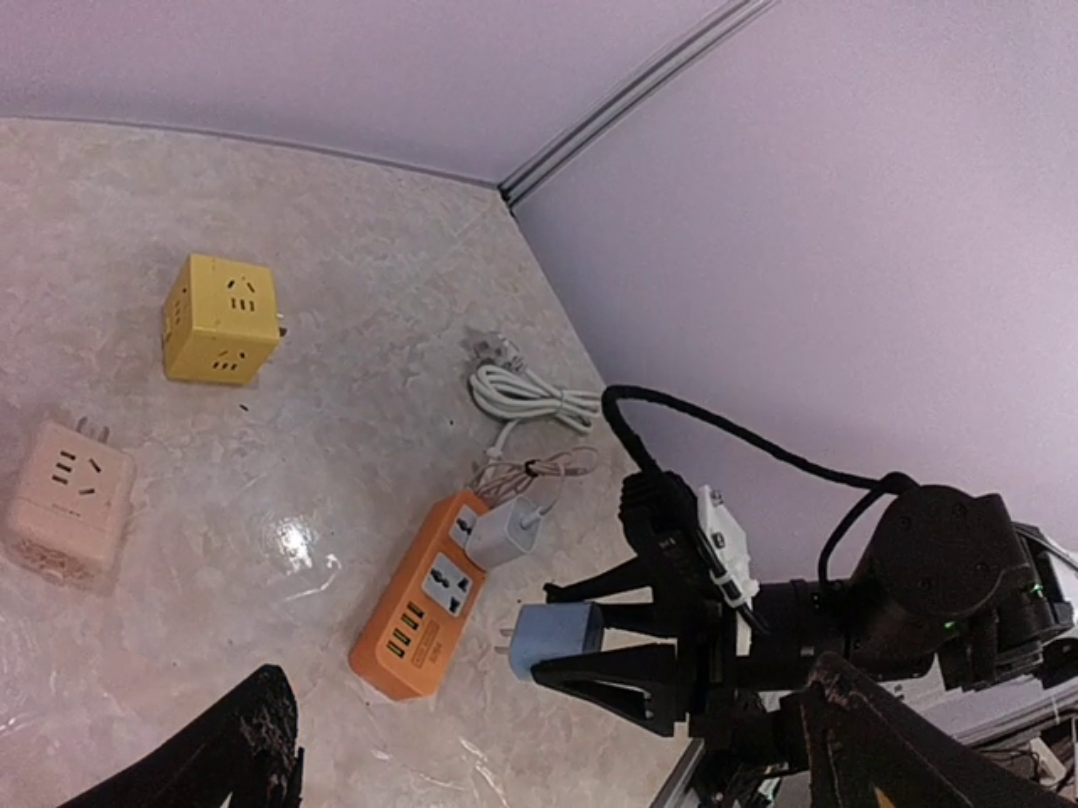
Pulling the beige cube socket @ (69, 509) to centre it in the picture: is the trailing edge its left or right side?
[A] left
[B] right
A
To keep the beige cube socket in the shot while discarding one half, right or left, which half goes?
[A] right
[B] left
A
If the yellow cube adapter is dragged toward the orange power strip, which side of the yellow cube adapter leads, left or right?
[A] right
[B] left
A
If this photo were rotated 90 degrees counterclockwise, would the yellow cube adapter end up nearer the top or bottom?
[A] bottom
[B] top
A
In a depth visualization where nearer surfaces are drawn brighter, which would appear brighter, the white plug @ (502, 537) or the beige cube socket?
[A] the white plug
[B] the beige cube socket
B
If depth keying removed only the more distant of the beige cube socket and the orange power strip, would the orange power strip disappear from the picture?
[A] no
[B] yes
B
